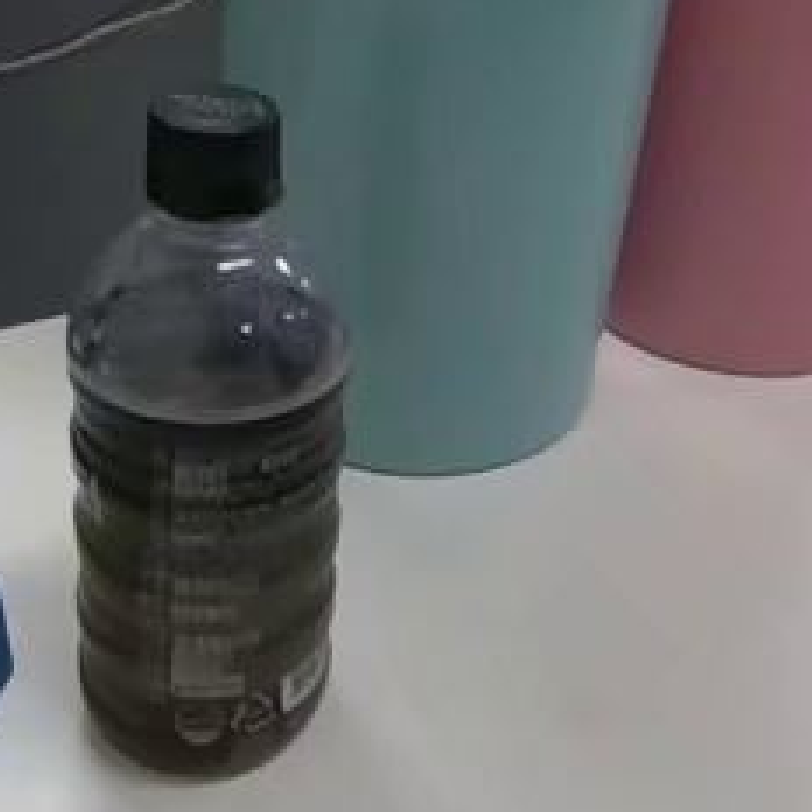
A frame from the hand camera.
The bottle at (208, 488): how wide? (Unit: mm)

The bottle at (208, 488): about 65mm.

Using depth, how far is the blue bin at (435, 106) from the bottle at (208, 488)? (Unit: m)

Around 0.150m.

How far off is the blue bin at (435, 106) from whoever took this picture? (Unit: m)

Somewhere near 0.425m.

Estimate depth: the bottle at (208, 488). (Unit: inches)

12.6in or so.

